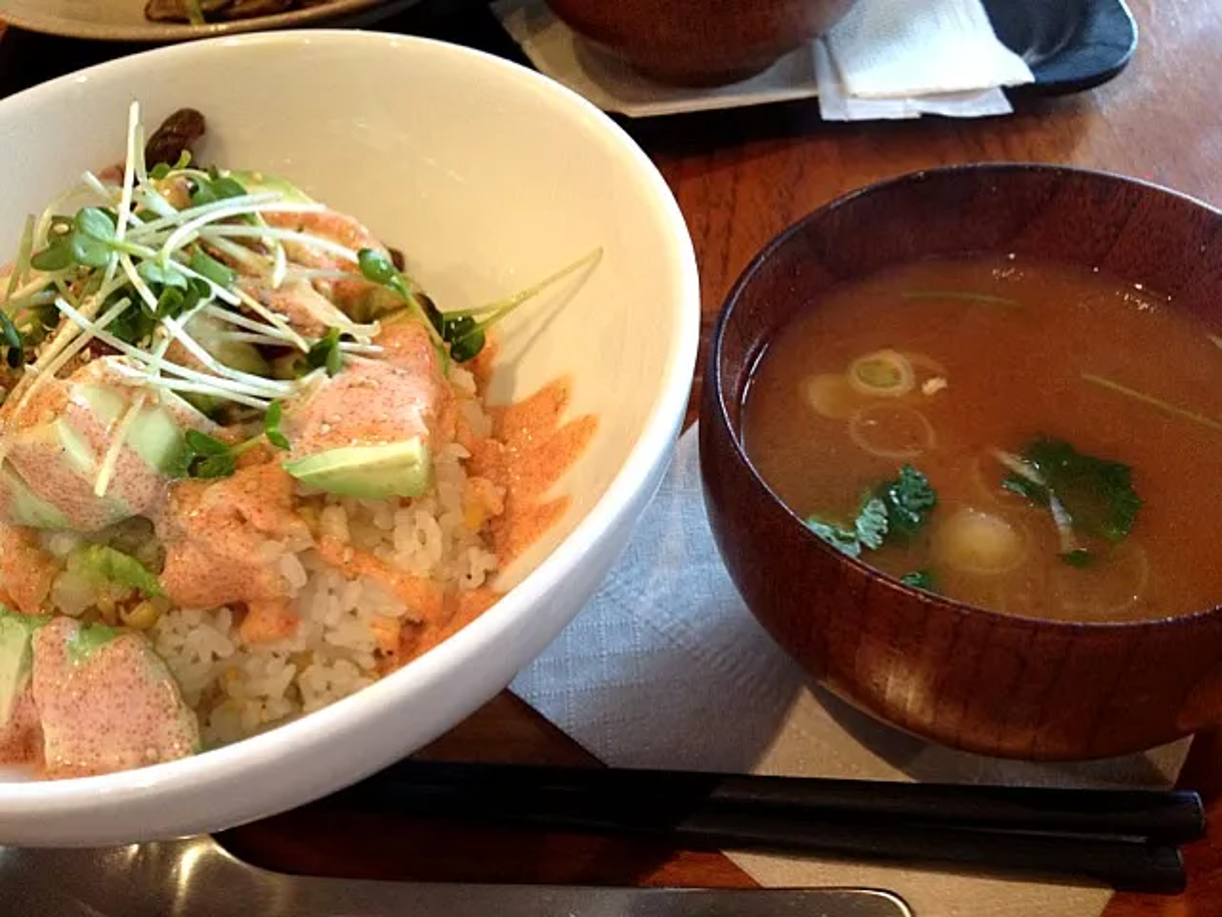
Depth of the cilantro leaf seen at [1081, 488] from the viewer? -> About 386 millimeters
How far are the black lacquered chopsticks seen at [825, 814] and the avocado slice seen at [105, 702] from each other? -> About 144 millimeters
700 millimeters — is the black lacquered chopsticks closer than that to the camera? Answer yes or no. -> Yes
Which is nearer to us in this shot, the avocado slice seen at [105, 702] or pixel [482, 174]? -> The avocado slice seen at [105, 702]
Along the viewing direction, how far away is pixel [1148, 432]? -> About 397 millimeters
